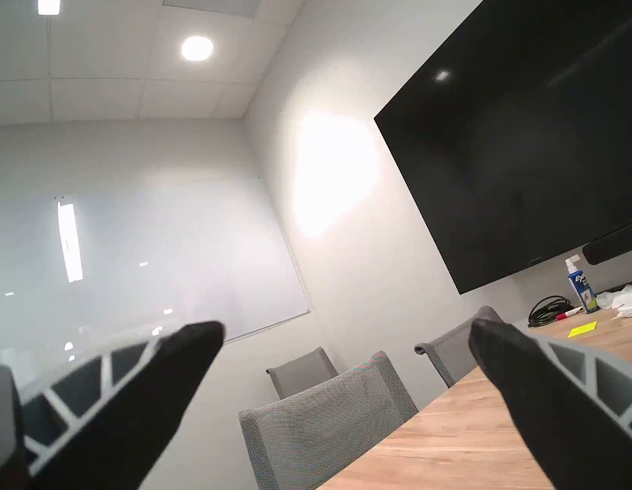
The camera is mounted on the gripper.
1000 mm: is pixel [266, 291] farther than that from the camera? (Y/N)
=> Y.
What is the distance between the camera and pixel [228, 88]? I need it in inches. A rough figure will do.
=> 113 in.
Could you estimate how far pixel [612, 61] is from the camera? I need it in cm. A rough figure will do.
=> 92 cm.
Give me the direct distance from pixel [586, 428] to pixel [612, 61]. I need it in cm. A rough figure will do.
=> 133 cm.
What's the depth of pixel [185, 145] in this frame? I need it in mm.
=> 2950 mm.
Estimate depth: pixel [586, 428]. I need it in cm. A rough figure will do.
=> 6 cm.
